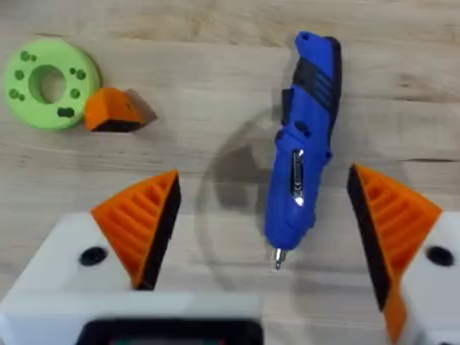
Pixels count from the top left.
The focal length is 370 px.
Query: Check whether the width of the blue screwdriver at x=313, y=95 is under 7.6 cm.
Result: yes
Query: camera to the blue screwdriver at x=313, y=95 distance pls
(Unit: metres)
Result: 0.338 m
